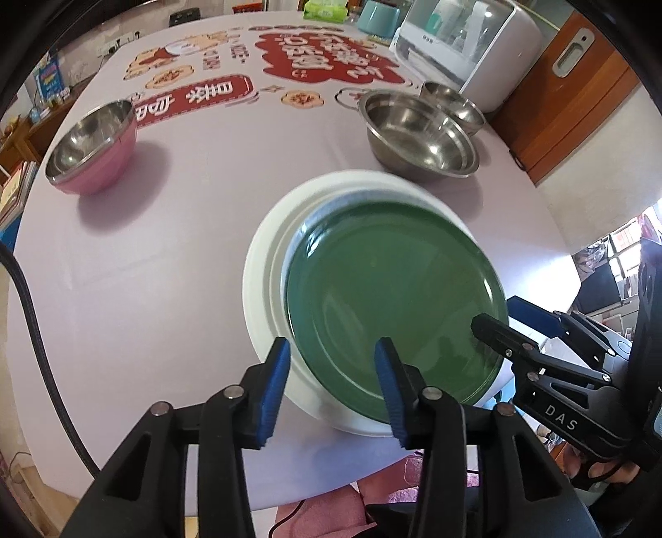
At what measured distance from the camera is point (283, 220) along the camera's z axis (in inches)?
7.42

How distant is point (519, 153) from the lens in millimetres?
365

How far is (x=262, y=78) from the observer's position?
0.288 metres

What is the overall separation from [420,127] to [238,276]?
28.8cm

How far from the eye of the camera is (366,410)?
138 mm

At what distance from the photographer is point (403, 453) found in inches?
6.65

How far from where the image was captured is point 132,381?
14.4 cm

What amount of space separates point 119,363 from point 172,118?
293 millimetres

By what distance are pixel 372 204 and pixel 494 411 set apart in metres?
0.172

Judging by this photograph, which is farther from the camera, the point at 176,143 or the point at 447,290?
the point at 176,143

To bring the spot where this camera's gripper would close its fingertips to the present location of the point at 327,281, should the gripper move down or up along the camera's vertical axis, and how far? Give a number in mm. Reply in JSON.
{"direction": "up", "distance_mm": 35}

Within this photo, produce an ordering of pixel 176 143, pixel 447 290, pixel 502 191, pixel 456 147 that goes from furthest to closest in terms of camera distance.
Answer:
1. pixel 502 191
2. pixel 456 147
3. pixel 176 143
4. pixel 447 290

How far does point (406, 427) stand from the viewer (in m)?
0.065

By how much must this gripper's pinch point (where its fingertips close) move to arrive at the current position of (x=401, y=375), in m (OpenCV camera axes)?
(0.027, 0.000, -0.044)

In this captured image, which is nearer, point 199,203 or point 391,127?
point 199,203

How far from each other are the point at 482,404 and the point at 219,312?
251mm

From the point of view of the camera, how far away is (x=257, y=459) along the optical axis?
5.84 inches

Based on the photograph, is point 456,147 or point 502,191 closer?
point 456,147

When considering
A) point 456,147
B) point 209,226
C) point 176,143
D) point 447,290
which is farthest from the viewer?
point 456,147

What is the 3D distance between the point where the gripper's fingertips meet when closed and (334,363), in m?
0.031

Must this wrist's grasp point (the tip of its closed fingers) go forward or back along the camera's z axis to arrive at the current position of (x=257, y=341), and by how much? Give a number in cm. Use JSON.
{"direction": "forward", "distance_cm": 3.0}

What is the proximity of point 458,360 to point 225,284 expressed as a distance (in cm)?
18.0

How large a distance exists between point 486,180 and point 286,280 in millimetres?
330

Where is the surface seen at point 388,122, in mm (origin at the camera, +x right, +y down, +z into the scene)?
(75, -202, 272)

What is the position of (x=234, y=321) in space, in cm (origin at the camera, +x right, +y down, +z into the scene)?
(-7.1, 3.0, 17.9)

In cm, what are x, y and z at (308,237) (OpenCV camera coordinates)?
(-1.5, -3.2, 18.2)

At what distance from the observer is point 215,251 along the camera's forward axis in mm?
193
